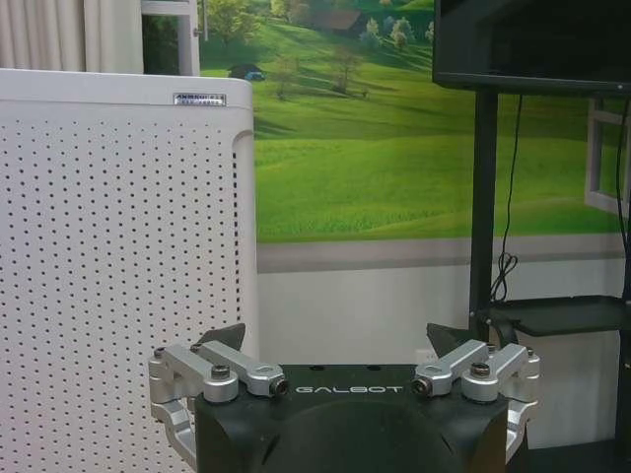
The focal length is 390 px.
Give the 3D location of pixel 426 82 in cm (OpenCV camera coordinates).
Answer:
(31.8, -46.3, 112.1)

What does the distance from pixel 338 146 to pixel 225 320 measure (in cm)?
68.4

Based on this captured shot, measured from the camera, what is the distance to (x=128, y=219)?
53.9 centimetres

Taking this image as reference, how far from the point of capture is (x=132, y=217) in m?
0.540

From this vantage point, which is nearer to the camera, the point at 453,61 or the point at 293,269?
the point at 453,61

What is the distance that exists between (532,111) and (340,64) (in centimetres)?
60.8

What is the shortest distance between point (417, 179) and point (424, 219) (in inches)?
4.68

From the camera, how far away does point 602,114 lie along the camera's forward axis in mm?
1210

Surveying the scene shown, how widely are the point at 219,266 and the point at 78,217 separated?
0.659ft

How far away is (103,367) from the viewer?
1.808 feet

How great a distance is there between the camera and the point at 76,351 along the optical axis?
0.546m

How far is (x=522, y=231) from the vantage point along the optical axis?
1.208m

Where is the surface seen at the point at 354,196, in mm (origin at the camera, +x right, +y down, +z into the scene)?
(109, -131, 1123)

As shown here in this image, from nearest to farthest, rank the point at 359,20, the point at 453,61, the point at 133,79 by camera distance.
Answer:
the point at 133,79 → the point at 453,61 → the point at 359,20

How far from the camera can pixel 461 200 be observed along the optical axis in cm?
117.1

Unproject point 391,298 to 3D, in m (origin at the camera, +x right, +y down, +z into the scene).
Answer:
(0.226, 0.169, 1.168)

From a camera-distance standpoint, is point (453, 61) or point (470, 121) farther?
point (470, 121)

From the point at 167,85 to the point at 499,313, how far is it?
955 mm

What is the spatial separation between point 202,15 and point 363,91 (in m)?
0.473

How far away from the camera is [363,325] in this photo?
1164mm

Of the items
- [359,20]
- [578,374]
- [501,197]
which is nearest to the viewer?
[359,20]

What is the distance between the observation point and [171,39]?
1.014 m
